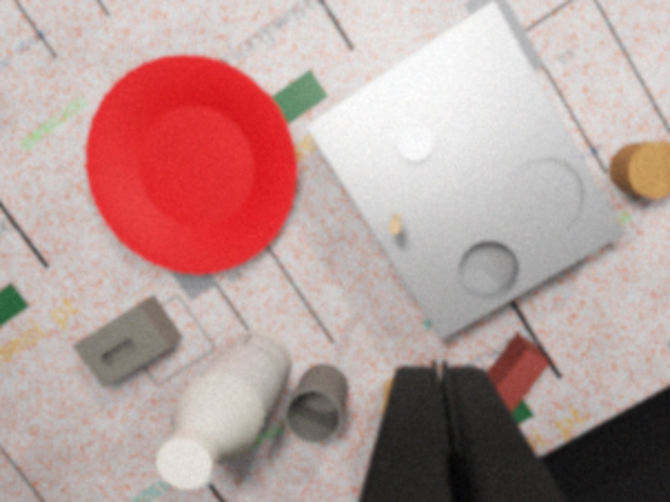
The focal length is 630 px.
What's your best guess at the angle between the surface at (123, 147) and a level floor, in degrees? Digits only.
23
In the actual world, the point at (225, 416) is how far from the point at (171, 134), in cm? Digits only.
23
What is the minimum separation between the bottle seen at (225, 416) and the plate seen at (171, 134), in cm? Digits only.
5
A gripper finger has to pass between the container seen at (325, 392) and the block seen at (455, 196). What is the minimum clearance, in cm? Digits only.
9
